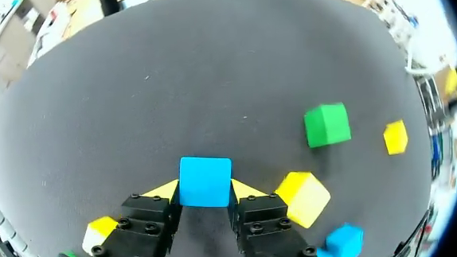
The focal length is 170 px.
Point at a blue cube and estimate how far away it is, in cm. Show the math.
Pixel: (205, 181)
Edge pixels: (179, 181), (231, 183)
Size in the image = √((231 - 179)² + (183 - 181)²) = 52 px
True size ≈ 2.9 cm
Depth = focal length · true size / size in the image = 170 · 2.9 / 52 = 9.5 cm
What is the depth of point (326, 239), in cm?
10.4
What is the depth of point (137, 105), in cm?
13.6
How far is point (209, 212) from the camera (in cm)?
11.6
